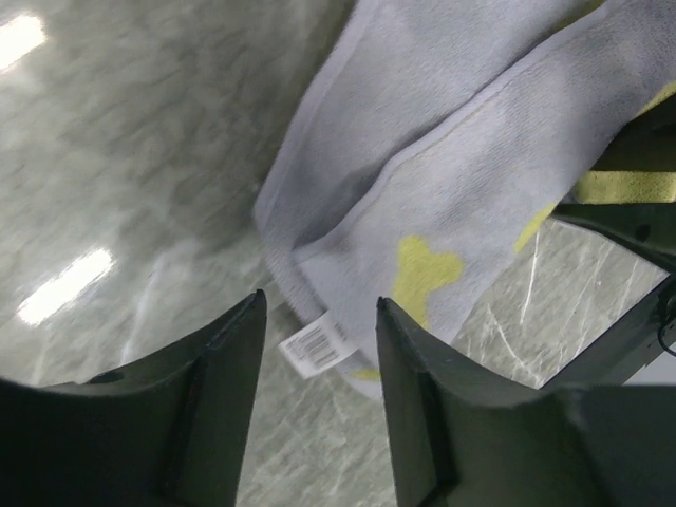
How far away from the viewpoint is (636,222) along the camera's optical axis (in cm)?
16.8

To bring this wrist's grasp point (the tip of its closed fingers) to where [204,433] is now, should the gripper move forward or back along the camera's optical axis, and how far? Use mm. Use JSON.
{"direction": "back", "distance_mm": 64}

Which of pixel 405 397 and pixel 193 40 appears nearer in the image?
pixel 405 397

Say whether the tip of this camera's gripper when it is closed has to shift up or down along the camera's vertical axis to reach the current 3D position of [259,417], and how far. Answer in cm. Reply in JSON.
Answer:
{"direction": "down", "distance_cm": 7.0}

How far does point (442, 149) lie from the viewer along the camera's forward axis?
0.613ft

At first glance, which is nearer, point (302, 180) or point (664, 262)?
point (302, 180)

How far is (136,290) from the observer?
0.533 feet

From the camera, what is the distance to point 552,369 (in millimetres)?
359

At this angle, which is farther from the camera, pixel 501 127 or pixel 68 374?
pixel 501 127

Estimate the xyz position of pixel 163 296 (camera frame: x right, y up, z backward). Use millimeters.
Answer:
(-71, -16, -168)

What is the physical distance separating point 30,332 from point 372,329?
0.465ft

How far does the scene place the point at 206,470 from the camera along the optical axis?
0.087 m

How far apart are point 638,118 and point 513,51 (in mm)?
62

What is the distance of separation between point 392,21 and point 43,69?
0.392 feet

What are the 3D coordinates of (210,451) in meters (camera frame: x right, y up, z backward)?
(-0.027, -0.043, -0.089)

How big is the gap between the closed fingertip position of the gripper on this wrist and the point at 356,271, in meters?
0.047

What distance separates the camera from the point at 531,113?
18.4 cm

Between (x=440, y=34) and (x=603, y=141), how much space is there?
0.295 feet

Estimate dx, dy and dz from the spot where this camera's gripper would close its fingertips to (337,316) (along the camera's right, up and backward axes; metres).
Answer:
(0.006, -0.010, -0.043)

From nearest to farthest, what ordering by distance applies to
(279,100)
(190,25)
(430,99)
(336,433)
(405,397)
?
(405,397)
(190,25)
(279,100)
(430,99)
(336,433)

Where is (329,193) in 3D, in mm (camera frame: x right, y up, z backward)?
(-3, 27, -179)

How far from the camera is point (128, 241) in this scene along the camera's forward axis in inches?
6.01

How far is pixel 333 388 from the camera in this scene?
0.241m

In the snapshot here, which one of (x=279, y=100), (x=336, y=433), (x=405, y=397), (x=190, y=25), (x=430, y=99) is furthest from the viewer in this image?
(x=336, y=433)

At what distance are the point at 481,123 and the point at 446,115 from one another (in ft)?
0.053

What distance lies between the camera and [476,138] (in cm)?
19.0

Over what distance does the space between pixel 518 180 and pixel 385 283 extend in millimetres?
80
